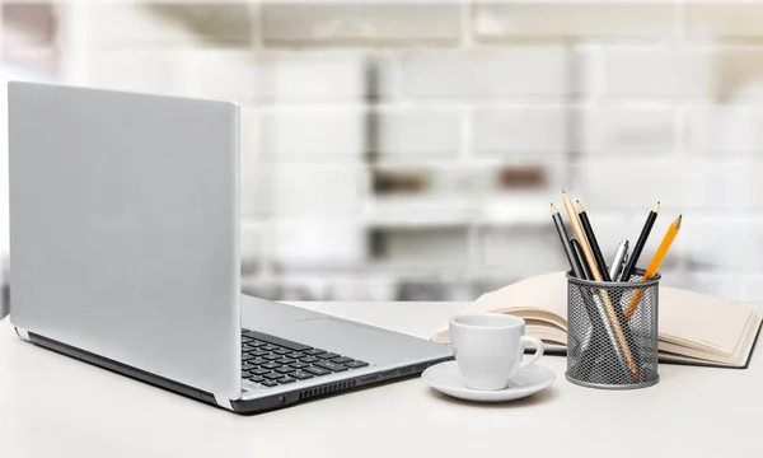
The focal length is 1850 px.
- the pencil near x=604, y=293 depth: 1.64 m
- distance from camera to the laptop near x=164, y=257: 1.59 m
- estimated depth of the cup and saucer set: 1.58 m
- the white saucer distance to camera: 1.57 m
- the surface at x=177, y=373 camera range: 1.59 m
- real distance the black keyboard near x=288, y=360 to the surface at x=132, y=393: 0.14 m
